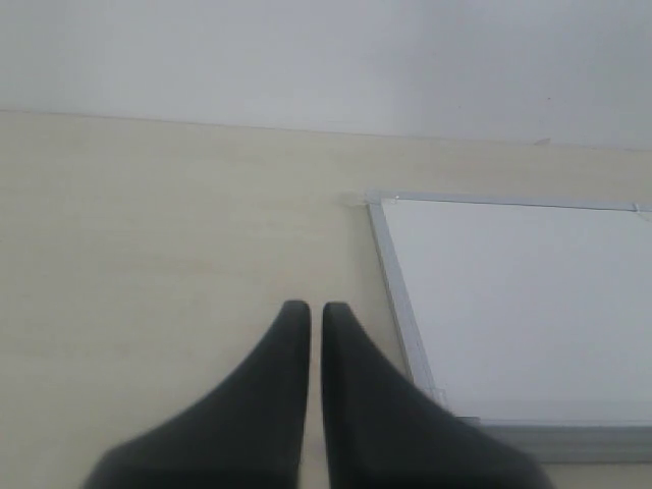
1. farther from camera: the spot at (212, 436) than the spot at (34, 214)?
No
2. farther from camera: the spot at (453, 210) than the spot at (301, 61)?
No
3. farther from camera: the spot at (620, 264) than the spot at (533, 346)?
Yes
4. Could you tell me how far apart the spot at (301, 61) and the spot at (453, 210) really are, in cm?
27.4
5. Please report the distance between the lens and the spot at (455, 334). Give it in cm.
36.0
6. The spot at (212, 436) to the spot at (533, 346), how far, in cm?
34.4
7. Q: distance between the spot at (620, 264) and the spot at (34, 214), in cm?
52.7
